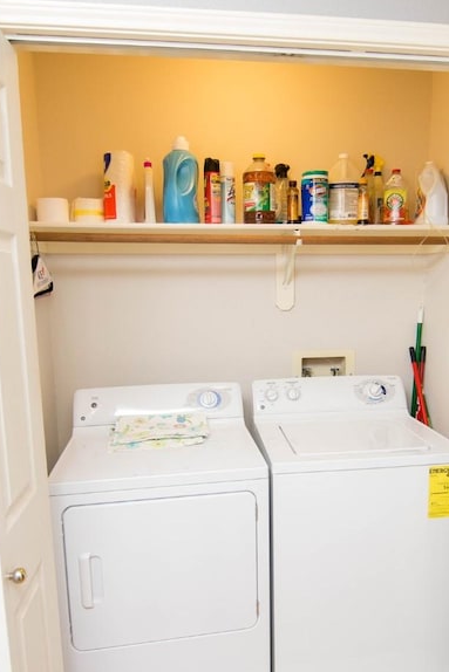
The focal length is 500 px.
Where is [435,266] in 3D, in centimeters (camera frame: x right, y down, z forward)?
(100, -33, 229)

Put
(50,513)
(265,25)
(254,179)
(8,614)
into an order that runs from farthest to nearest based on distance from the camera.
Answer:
1. (254,179)
2. (50,513)
3. (265,25)
4. (8,614)

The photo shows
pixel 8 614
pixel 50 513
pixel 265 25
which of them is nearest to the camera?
pixel 8 614

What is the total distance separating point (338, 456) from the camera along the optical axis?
5.59ft

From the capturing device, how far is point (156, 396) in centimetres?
218

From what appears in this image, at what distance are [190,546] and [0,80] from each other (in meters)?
1.41

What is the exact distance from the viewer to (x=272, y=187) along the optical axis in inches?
83.4

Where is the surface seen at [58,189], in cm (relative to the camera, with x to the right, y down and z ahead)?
(-72, -64, 228)

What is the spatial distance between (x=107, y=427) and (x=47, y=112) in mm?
1373

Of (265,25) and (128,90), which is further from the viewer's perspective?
(128,90)

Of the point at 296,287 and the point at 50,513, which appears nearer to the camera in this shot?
the point at 50,513

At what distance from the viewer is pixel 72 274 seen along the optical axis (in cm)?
227

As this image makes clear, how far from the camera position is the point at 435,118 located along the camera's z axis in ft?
7.56

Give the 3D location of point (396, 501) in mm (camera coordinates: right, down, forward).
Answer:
(613, 589, 1691)

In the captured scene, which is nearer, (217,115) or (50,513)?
(50,513)

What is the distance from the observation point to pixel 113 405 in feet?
7.07

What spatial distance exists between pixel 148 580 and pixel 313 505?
0.60m

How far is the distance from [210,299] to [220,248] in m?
0.24

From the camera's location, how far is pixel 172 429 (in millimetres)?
2025

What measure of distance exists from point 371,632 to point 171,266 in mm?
1699

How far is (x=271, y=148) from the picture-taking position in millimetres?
2335

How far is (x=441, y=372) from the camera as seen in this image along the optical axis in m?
2.21

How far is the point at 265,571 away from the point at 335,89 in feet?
6.92
